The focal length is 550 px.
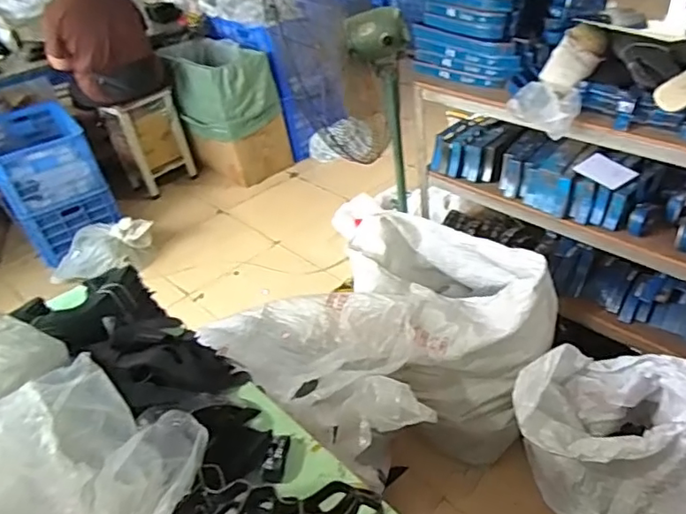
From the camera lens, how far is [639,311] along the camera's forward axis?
1465 millimetres

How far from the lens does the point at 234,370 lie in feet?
3.83

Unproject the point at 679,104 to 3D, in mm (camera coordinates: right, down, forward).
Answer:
(718, -326, 1089)

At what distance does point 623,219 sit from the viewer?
132.1 cm

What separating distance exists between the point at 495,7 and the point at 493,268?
2.506 feet

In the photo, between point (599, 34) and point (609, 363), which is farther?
point (609, 363)

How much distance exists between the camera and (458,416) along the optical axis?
165.1cm

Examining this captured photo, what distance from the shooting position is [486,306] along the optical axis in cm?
152.2

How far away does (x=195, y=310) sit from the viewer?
250.2cm

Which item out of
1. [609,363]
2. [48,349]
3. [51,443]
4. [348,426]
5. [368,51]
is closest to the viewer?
[51,443]

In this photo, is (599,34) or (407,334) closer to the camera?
(599,34)

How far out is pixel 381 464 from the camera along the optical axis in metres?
1.42

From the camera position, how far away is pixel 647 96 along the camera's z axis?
45.20 inches

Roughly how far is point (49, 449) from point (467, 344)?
1.05 metres

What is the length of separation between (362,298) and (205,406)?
74.2 cm

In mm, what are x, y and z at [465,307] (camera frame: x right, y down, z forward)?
(359, 149, 1567)

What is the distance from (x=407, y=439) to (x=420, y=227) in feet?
2.21

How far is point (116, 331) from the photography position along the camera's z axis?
1.08 m

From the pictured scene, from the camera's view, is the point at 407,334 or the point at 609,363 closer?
the point at 609,363

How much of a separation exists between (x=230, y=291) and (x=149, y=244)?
0.49m

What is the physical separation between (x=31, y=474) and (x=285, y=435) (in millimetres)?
381

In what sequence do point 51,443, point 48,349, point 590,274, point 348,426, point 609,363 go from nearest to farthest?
1. point 51,443
2. point 48,349
3. point 348,426
4. point 609,363
5. point 590,274

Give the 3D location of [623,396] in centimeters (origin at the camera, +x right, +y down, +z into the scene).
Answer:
(74.2, 37.2, 136.3)
